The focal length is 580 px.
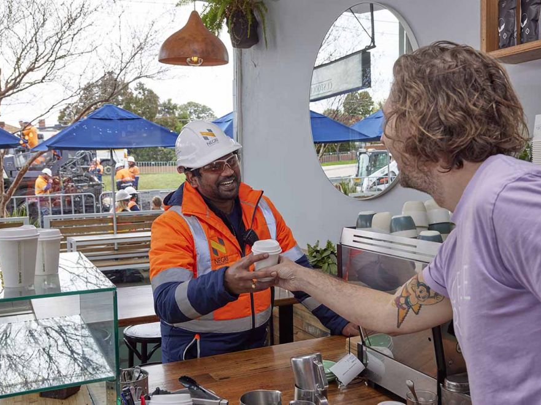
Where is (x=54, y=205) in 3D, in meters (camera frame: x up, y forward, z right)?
(-0.02, 5.08, -1.89)

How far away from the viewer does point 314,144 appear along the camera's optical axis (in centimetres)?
449

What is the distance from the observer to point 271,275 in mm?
1946

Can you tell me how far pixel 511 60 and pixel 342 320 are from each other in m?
1.32

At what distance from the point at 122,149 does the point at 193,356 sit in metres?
3.19

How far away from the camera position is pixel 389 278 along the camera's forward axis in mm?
1888

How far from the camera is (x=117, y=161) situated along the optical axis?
17.4 ft

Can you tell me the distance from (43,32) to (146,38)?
0.87m

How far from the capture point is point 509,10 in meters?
2.26

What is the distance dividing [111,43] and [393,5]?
2.73 m

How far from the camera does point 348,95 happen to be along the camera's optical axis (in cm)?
399

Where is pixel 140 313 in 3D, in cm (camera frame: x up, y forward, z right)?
(-65, 337, -76)

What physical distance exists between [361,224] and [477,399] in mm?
1492

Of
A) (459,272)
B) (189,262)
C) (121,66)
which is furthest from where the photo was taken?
(121,66)

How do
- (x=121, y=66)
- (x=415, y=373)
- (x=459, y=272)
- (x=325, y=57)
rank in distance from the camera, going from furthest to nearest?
(x=121, y=66) > (x=325, y=57) > (x=415, y=373) > (x=459, y=272)

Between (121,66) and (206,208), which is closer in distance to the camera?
(206,208)

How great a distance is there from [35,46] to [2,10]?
365 millimetres

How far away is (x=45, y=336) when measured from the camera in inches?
63.9

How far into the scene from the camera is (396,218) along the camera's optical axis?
221cm

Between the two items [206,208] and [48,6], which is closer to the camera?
[206,208]

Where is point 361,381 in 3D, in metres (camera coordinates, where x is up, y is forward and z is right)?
(-0.61, 1.96, 0.31)

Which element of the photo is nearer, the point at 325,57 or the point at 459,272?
the point at 459,272

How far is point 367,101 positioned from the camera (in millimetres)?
3775
